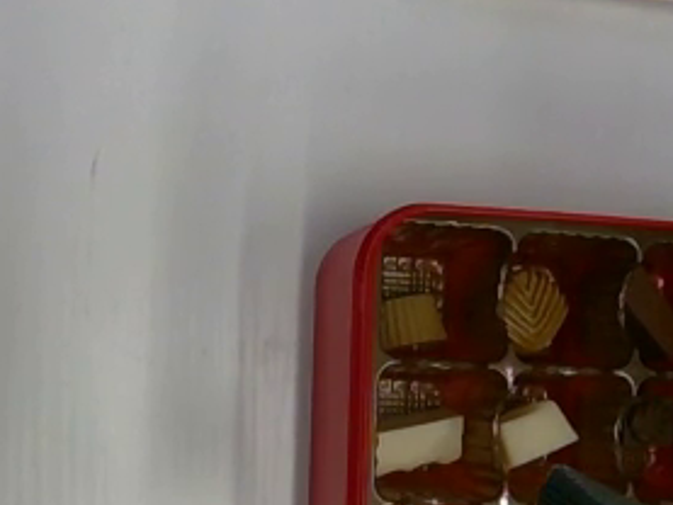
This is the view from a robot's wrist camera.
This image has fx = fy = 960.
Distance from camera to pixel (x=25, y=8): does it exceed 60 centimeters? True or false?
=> false
